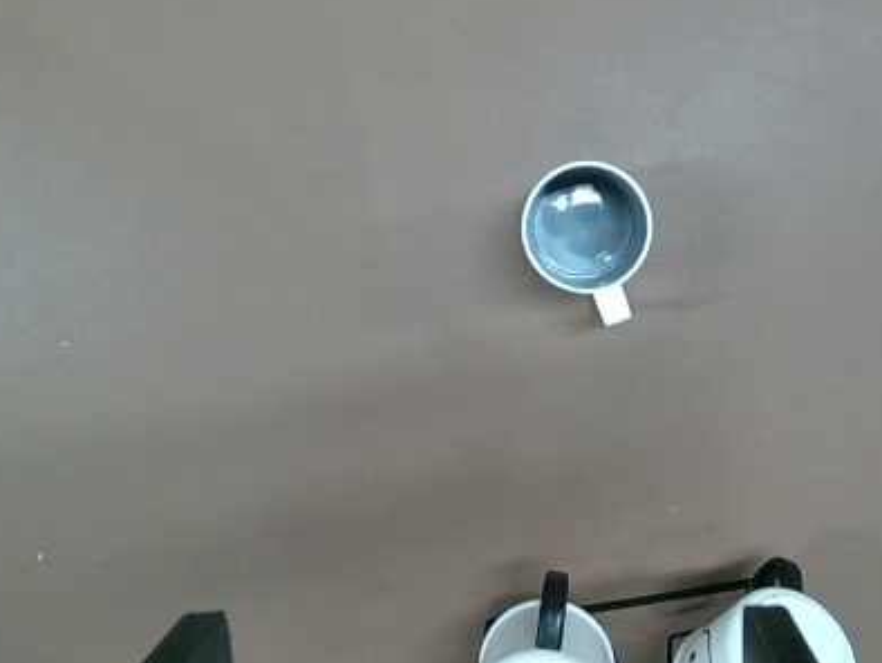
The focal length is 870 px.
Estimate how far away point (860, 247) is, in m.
0.628
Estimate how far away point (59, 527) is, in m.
0.671
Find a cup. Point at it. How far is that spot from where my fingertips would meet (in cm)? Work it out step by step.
Where the fingertips would meet: pixel (488, 623), depth ≈ 16.4 cm
Cup: pixel (587, 225), depth ≈ 62.4 cm
Forward = object depth - fingertip depth = 62.4 - 16.4 = 46.0 cm
Right of the fingertips ≈ 4.1 cm
Down from the fingertips ≈ -11.9 cm
Total distance = sqrt(forward^2 + right^2 + down^2) = sqrt(46.0^2 + 4.1^2 + (-11.9)^2) = 47.7 cm
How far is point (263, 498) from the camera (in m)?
0.664
